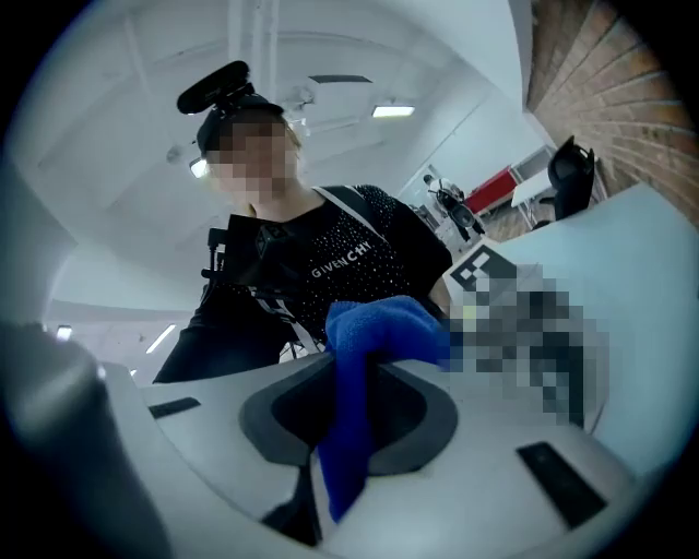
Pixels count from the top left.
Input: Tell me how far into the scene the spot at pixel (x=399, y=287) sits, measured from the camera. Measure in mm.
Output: The distance between the lens and the spot at pixel (x=399, y=287) is 339 millimeters.
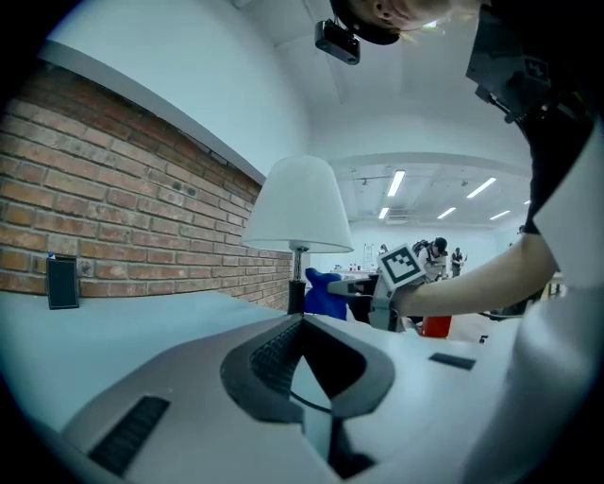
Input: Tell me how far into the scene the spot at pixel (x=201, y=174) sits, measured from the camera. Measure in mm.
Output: The distance between the lens and the spot at pixel (x=201, y=174) is 564 millimeters.
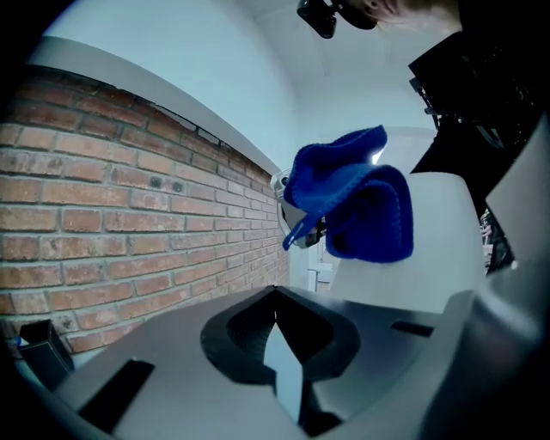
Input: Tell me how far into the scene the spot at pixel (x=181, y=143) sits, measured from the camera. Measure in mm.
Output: The distance between the lens and the spot at pixel (x=181, y=143) is 352 millimeters.
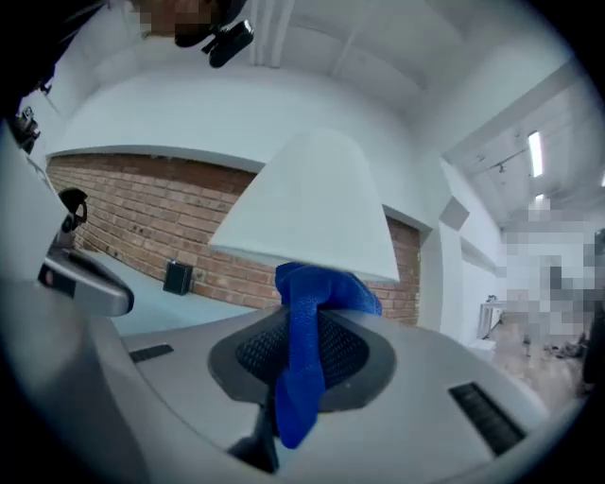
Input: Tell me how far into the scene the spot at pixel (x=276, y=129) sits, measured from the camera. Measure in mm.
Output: The distance between the lens and the spot at pixel (x=276, y=129) is 714 millimeters.
